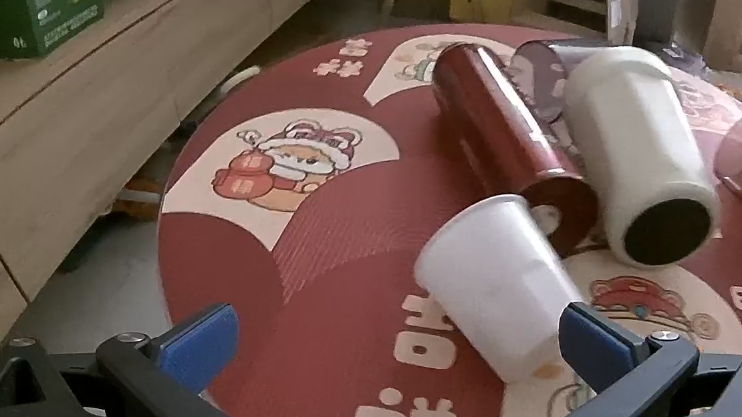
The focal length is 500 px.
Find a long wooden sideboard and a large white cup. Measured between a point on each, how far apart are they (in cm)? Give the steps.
Long wooden sideboard: at (23, 150), depth ≈ 46.8 cm
Large white cup: at (488, 267), depth ≈ 19.9 cm
Offset across the image ≈ 48.3 cm
Depth offset = 46.8 − 19.9 = 26.9 cm
Distance = √(offset across the image² + depth offset²) = √(48.3² + 26.9²) = 55.3 cm
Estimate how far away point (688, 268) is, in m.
0.265
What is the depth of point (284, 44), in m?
1.403
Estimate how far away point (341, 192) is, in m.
0.315
